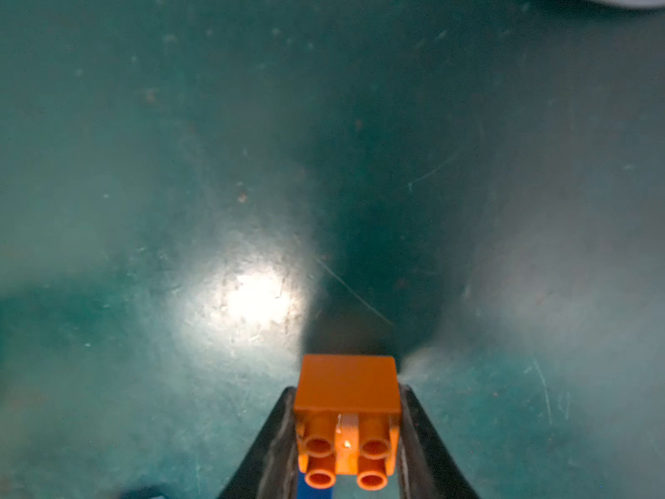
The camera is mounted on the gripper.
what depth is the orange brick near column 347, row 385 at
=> 0.088 m
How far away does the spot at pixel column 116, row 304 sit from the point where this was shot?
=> 0.105 m
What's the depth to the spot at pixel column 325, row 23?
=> 0.070 m
